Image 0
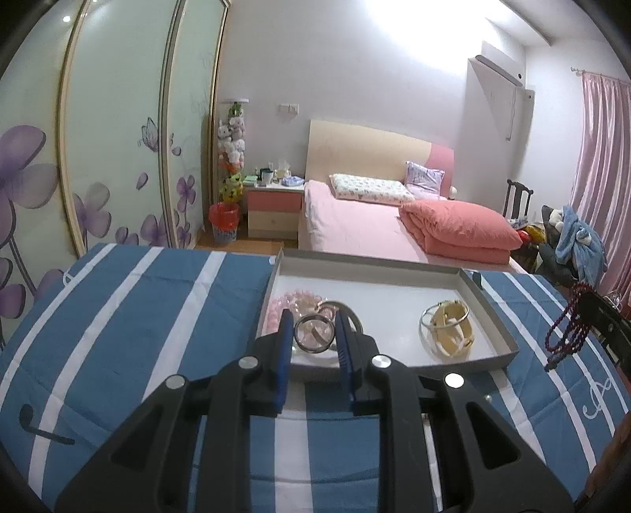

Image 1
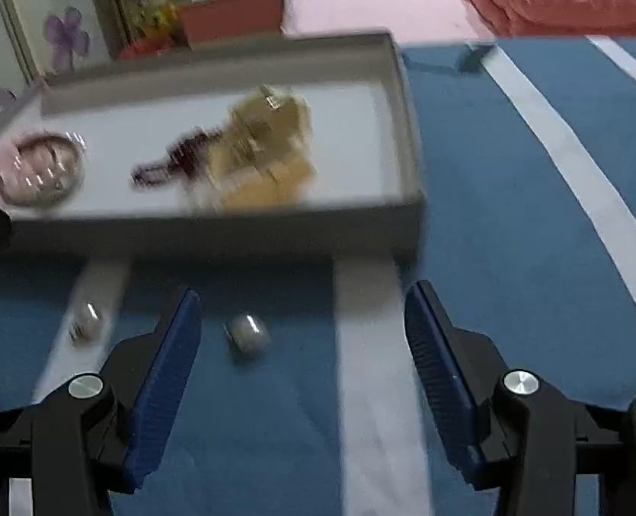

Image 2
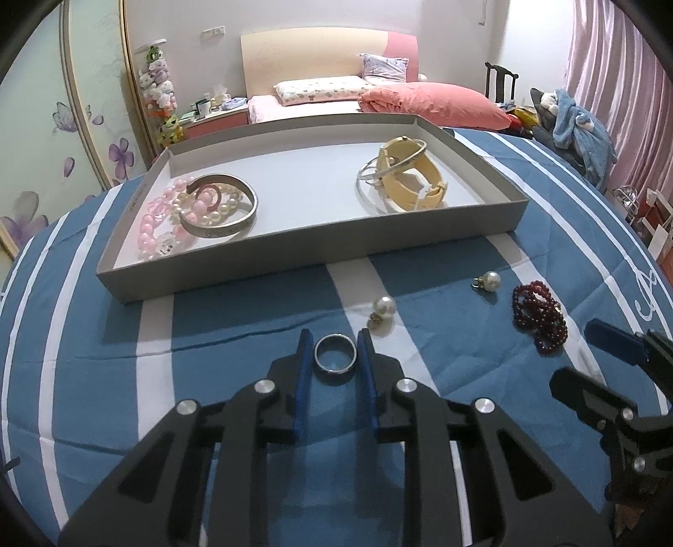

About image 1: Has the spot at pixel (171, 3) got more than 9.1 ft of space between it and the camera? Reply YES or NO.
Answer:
NO
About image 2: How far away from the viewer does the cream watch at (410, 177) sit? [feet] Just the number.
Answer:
0.8
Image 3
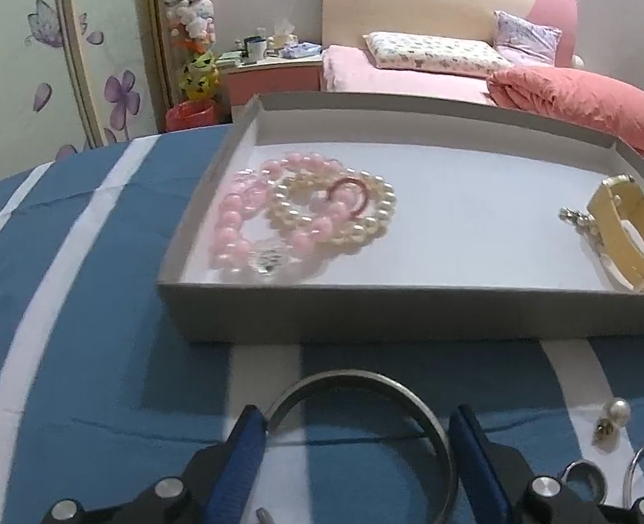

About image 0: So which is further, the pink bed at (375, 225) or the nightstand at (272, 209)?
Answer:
nightstand
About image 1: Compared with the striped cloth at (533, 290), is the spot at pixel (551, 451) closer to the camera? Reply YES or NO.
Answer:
YES
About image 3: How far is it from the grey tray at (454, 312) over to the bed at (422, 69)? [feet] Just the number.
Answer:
5.6
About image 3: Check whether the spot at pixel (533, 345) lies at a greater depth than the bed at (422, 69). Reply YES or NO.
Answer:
NO
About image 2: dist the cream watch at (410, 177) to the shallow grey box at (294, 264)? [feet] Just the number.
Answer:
0.5
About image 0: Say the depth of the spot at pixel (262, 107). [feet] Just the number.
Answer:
5.9
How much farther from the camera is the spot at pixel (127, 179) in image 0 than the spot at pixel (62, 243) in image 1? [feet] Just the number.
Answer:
2.1
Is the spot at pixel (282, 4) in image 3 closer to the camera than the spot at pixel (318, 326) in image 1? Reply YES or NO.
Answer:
NO
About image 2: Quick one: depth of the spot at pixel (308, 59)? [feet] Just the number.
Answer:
4.8
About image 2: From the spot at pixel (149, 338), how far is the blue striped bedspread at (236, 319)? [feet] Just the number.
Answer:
0.2
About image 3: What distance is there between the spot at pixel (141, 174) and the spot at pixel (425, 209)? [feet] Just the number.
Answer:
0.7
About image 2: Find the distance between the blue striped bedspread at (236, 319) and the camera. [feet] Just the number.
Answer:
0.5
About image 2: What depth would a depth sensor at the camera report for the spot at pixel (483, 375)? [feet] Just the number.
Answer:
0.4
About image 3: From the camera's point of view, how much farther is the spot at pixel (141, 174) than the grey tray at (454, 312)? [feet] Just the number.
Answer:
0.4
